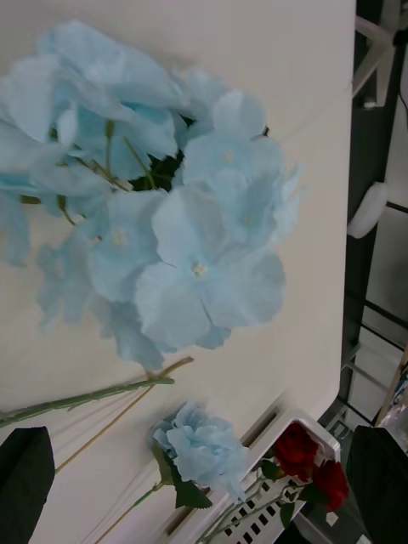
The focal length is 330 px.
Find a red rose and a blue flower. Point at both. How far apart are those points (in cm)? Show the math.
Red rose: pixel (295, 452), depth ≈ 60.2 cm
Blue flower: pixel (200, 448), depth ≈ 33.8 cm
Gap in the image plane ≈ 22.7 cm
Depth gap = 60.2 - 33.8 = 26.4 cm
Distance = sqrt(gap in the image plane^2 + depth gap^2) = sqrt(22.7^2 + 26.4^2) = 34.8 cm
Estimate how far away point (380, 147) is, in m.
1.88
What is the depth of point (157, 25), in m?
0.18
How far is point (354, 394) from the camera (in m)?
4.21
